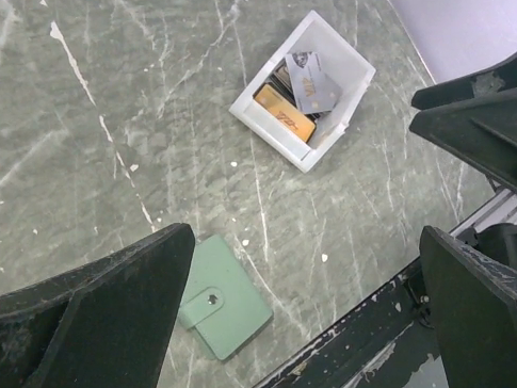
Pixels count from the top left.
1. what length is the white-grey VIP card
Best guess, 8.7 cm.
